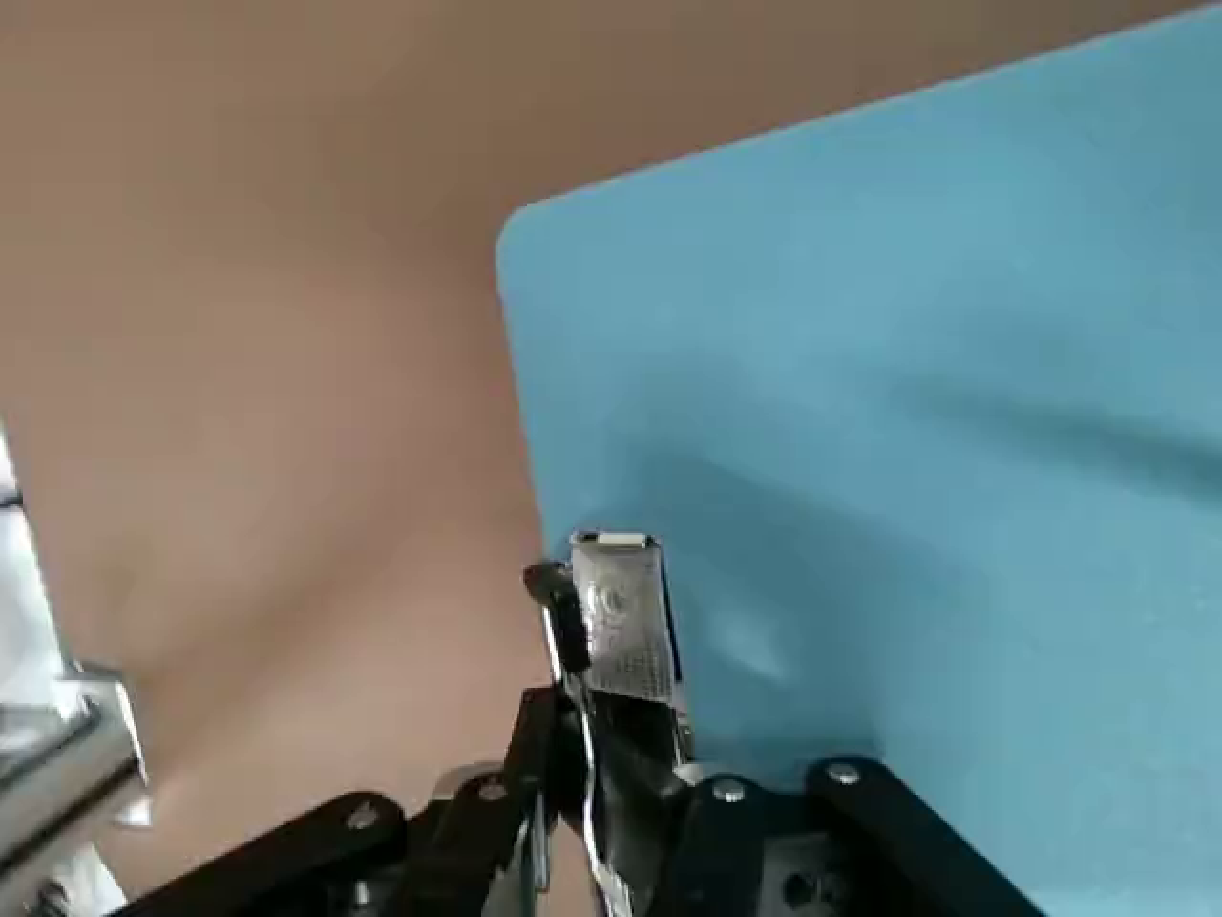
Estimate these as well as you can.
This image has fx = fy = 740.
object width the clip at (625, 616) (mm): 15
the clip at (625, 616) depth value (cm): 13
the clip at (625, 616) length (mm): 28
